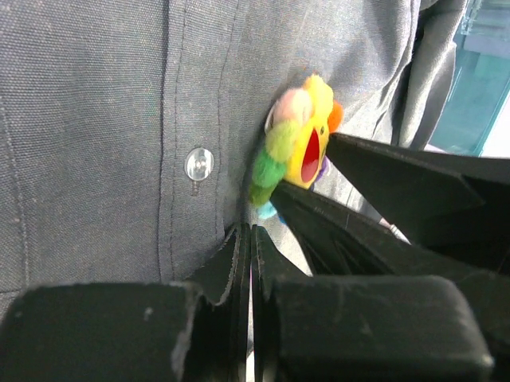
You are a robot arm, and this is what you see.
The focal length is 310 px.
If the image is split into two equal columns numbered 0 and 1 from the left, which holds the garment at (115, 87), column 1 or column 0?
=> column 0
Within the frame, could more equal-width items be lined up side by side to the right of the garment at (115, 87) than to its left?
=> yes
